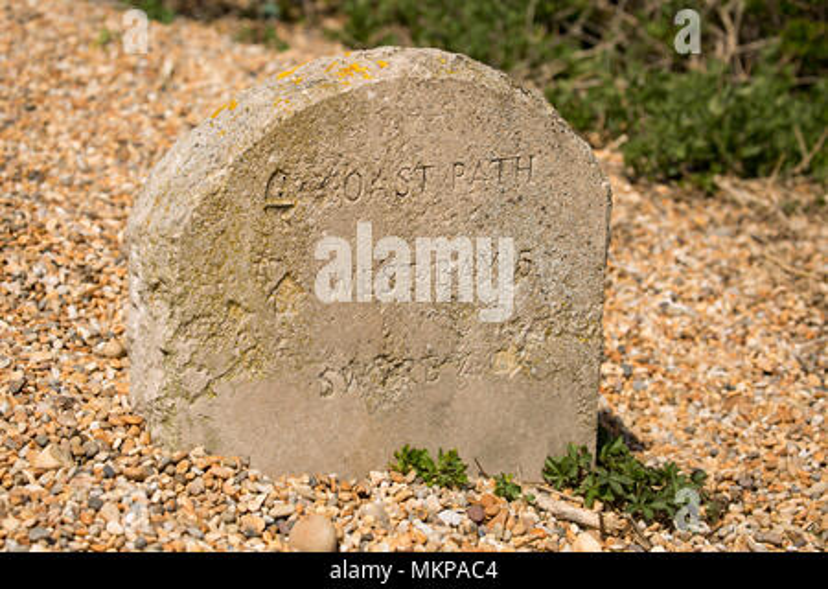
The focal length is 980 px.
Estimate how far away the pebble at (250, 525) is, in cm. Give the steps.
Edge pixels: (239, 525), (265, 525)
Physical size: about 9.1 cm
Size in pixels = 265 - 239 = 26 px
Distance = focal length * physical size / size in pixels = 980 * 9.1 / 26 = 343.0 cm
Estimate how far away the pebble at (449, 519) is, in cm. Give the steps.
Edge pixels: (437, 514), (462, 522)
Physical size: about 9.7 cm
Size in pixels = sqrt((462 - 437)^2 + (522 - 514)^2) = 26 px
Distance = focal length * physical size / size in pixels = 980 * 9.7 / 26 = 365.6 cm
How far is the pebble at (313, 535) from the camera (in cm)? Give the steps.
Edge pixels: (289, 535), (338, 535)
Physical size: about 17.0 cm
Size in pixels = 338 - 289 = 49 px
Distance = focal length * physical size / size in pixels = 980 * 17.0 / 49 = 340.0 cm
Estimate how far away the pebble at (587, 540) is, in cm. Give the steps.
Edge pixels: (571, 544), (602, 544)
Physical size: about 11.5 cm
Size in pixels = 602 - 571 = 31 px
Distance = focal length * physical size / size in pixels = 980 * 11.5 / 31 = 363.5 cm
